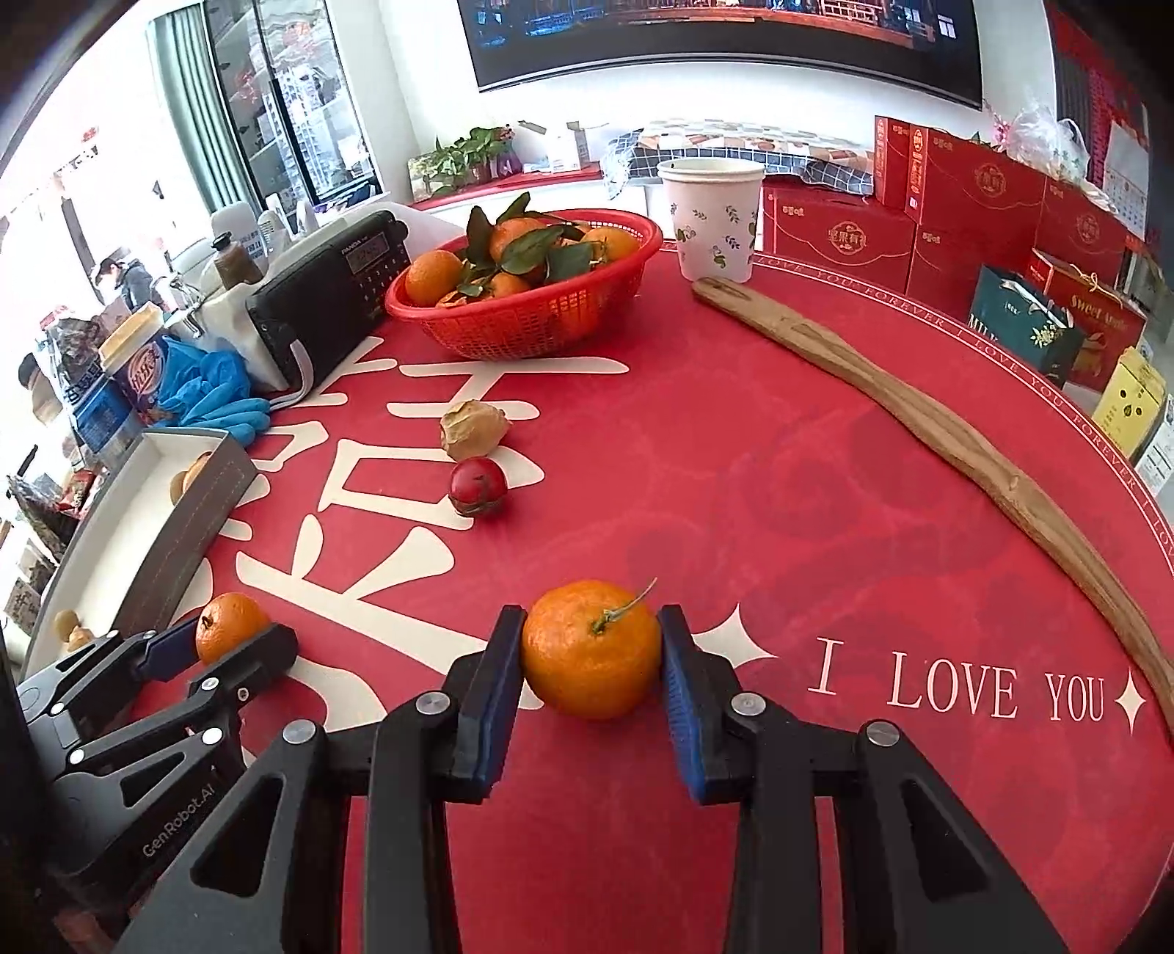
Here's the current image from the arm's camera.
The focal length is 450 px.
Scanning this photo from bottom to top, which of the paper cup or the red fruit at column 478, row 488 do you reach last?
A) the red fruit B) the paper cup
Answer: B
Hauling the red fruit at column 478, row 488 over to the paper cup, which side of the red fruit at column 478, row 488 is the trailing side, left or right?
A) left B) right
Answer: A
In the camera's view, should the gripper head right or left to get from the red fruit at column 478, row 488 to the paper cup?
A) right B) left
Answer: A
To approach the box at column 845, row 233, should a gripper at the image's centre head right or left in the picture?
A) left B) right
Answer: B
